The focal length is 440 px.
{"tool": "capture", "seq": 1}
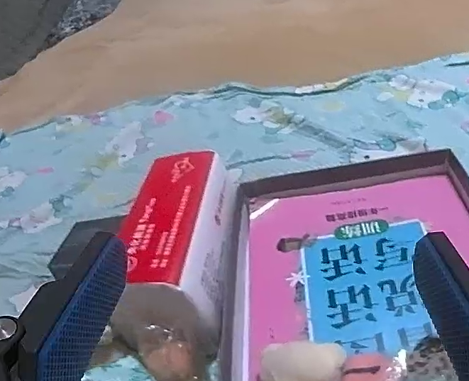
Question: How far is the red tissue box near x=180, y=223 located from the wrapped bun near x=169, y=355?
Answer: ~10.4 cm

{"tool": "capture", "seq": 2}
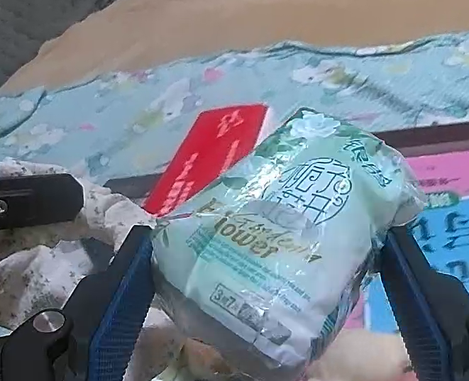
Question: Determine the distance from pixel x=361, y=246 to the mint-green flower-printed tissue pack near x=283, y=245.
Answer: ~2.0 cm

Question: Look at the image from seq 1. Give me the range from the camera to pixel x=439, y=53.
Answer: ~64.2 cm

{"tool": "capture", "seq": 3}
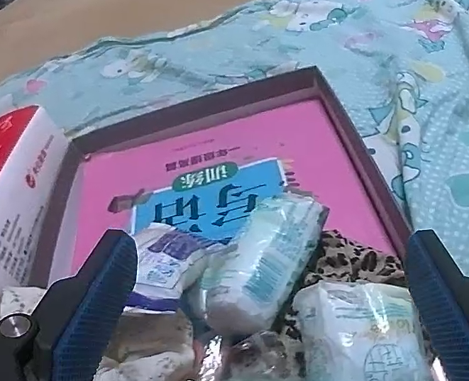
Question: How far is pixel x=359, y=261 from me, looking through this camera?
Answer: ~21.6 cm

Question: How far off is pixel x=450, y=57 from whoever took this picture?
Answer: ~33.9 cm

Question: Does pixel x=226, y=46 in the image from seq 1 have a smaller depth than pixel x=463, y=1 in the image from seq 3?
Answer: No

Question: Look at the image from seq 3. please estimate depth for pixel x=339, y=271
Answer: ~21.2 cm

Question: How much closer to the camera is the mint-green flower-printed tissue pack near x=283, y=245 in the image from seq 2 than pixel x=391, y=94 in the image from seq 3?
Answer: 22.1 cm

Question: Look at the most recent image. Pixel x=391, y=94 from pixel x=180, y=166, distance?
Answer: ~17.7 cm

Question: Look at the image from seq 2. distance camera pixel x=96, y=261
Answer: ~15.6 cm

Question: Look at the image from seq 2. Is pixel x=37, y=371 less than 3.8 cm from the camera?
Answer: No

